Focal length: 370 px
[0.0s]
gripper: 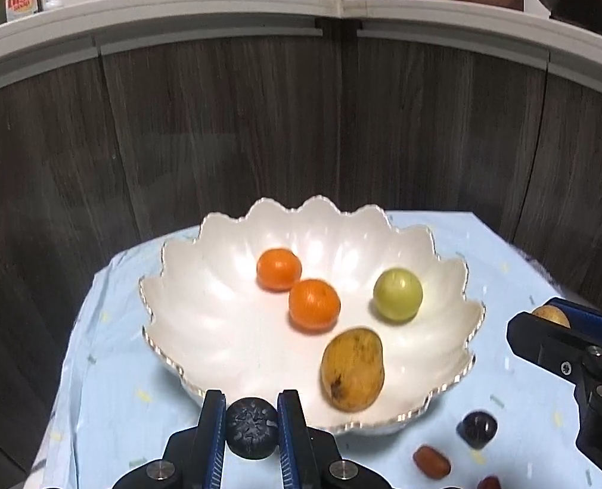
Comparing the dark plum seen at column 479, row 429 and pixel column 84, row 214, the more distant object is pixel column 84, row 214.
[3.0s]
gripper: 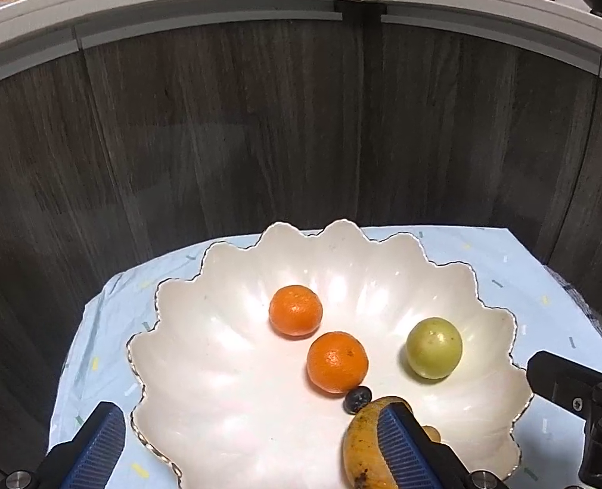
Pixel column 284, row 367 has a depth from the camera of 28.4 cm.
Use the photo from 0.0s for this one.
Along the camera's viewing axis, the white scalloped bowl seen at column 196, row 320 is 31.2 cm out.
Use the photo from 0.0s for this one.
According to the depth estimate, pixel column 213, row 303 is 34.0 cm from the camera.
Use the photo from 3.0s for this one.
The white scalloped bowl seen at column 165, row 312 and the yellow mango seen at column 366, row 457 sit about 17.8 cm from each other.
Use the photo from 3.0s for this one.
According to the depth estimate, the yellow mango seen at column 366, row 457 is 18.9 cm from the camera.
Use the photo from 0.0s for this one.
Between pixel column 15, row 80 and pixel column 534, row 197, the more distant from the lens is pixel column 534, row 197.
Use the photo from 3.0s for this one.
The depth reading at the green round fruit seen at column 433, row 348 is 25.3 cm.
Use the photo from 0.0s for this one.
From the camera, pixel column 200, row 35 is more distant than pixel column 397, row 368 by 16.4 cm.
